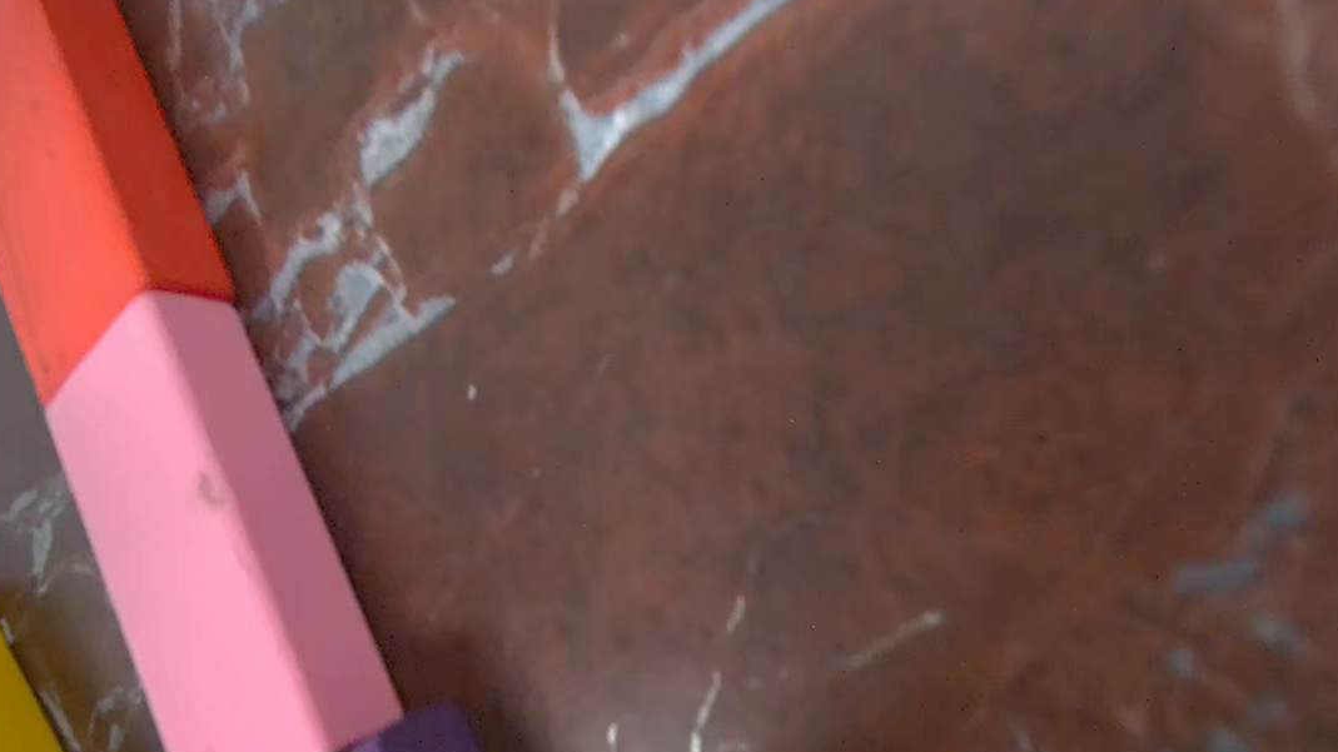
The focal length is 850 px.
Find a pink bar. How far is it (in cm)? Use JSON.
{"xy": [218, 559], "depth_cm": 10.3}
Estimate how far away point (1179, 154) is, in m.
0.07
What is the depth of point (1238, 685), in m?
0.07
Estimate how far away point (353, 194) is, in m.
0.11
